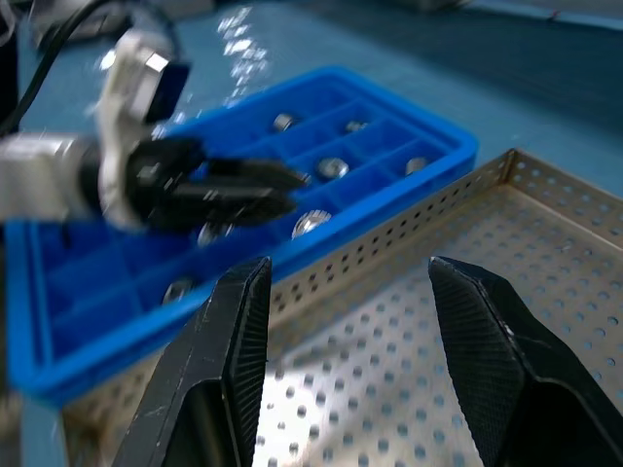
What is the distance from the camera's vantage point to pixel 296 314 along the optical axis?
27.0 cm

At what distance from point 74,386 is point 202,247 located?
4.66 inches

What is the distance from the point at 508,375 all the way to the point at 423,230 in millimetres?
256

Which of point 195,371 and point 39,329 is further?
point 39,329

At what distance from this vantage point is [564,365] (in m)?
0.061

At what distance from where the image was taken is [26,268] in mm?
258

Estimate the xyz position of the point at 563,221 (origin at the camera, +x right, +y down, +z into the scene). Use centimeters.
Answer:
(20.6, -1.1, 30.0)

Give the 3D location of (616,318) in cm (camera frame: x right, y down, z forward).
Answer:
(20.1, 5.4, 24.3)

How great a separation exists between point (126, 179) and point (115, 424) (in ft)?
0.479

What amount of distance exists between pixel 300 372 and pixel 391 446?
69 millimetres

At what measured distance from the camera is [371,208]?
26.3 centimetres

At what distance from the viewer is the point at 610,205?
274mm

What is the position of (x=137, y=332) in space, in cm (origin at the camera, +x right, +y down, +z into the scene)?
(-9.2, 5.3, 20.9)

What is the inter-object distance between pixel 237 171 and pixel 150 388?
22.1cm

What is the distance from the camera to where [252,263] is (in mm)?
92

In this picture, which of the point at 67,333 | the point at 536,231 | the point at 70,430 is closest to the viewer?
the point at 70,430

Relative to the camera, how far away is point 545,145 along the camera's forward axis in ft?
1.194

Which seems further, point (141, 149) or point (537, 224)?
point (537, 224)

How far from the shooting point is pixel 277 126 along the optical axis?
418mm

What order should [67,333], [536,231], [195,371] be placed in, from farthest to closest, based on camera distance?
[536,231], [67,333], [195,371]

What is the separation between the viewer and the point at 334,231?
0.823 ft

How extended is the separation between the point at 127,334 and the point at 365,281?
0.540 feet
